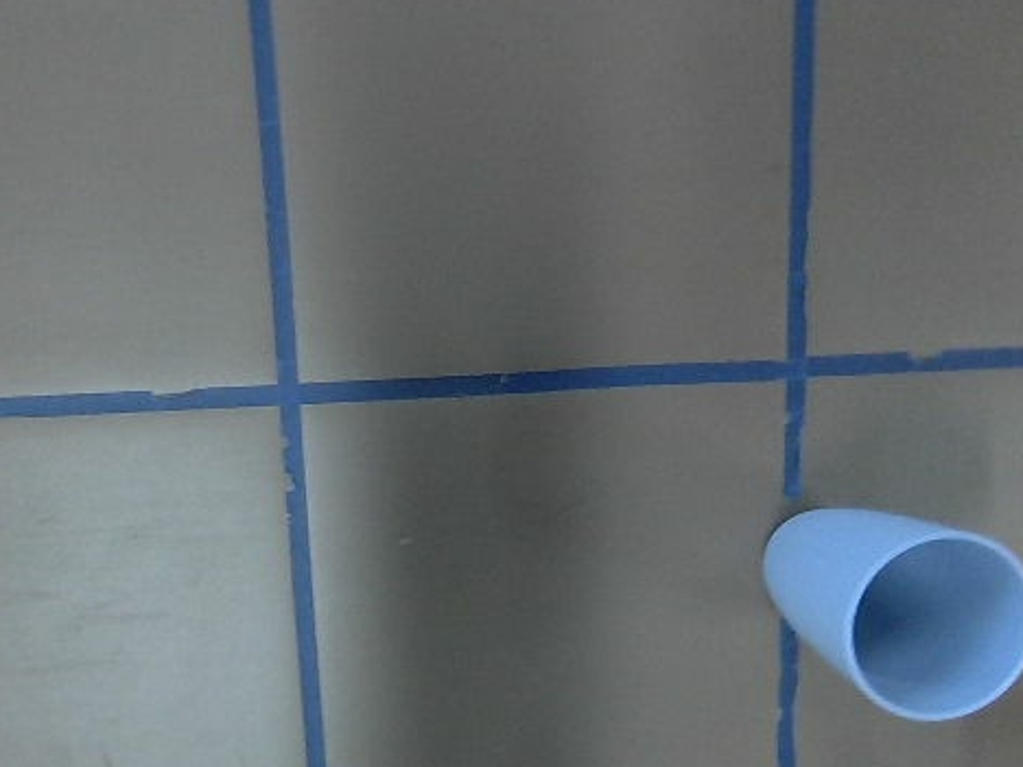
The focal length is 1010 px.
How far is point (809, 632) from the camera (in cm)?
44.6
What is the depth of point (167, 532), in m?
0.492
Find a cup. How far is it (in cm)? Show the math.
Position in the image: (906, 586)
Edges: (871, 698), (922, 520)
Size in pixels = √((922 - 871)² + (698 - 520)²) = 185 px
Real size ≈ 7.8 cm
Distance from the camera = focal length · real size / size in pixels = 1010 · 7.8 / 185 = 42.6 cm
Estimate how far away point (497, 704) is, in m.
0.515
